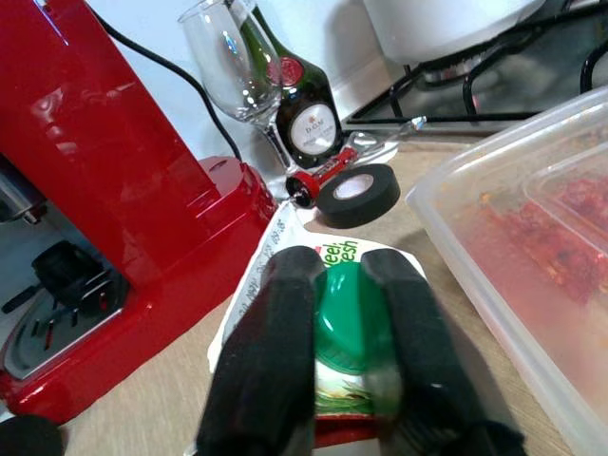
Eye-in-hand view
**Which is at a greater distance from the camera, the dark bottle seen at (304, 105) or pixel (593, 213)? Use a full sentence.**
Out of the dark bottle seen at (304, 105) and pixel (593, 213), the one further from the camera is the dark bottle seen at (304, 105).

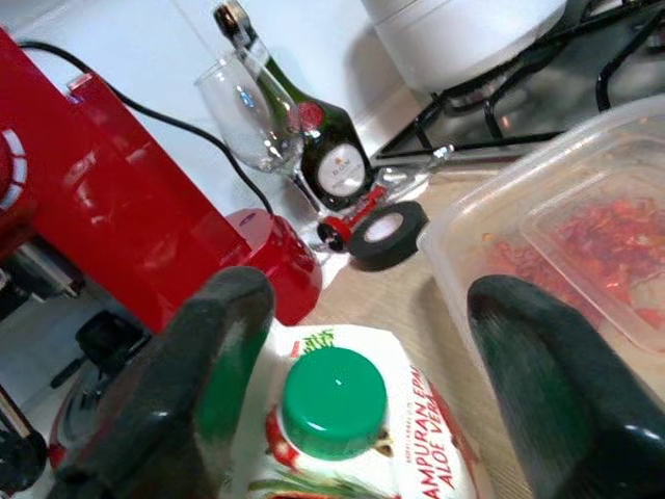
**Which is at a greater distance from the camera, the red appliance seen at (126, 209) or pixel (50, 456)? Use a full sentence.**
Out of the red appliance seen at (126, 209) and pixel (50, 456), the one further from the camera is pixel (50, 456).

